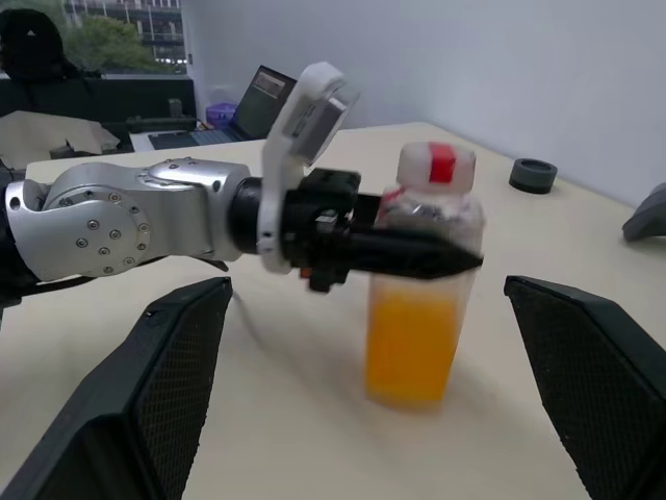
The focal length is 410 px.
Query: quick check: pixel (101, 208) or pixel (154, 450) closer to cam?
Result: pixel (154, 450)
Query: quick check: pixel (323, 430) or pixel (127, 214) closer to cam?
Result: pixel (127, 214)
Query: Need depth of pixel (377, 323) from the camera.
Result: 10 inches
Query: what is distance of pixel (277, 193) to the camera
Result: 9 inches
Query: Give me the range from the camera to pixel (339, 448).
Result: 10 inches
